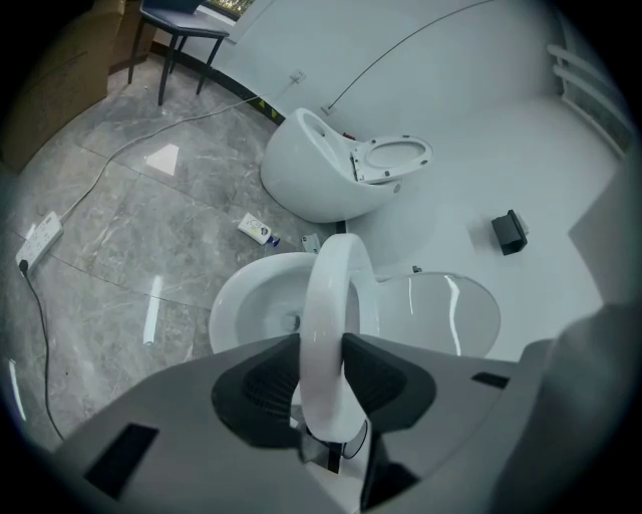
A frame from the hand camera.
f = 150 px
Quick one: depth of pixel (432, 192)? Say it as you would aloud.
Eighty centimetres
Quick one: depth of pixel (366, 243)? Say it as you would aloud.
One hundred four centimetres
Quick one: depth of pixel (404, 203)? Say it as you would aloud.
Ninety-two centimetres
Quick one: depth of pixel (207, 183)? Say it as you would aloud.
Fifty-four centimetres
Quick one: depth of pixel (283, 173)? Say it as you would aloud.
Sixty-four centimetres
